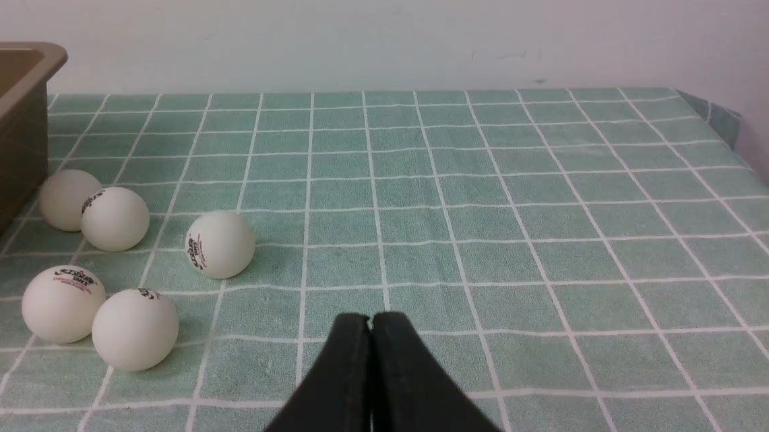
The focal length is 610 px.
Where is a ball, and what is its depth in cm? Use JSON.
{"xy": [63, 296], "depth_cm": 30.8}
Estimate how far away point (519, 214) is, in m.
0.422
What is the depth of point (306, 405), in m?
0.083
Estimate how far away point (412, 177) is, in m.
0.462
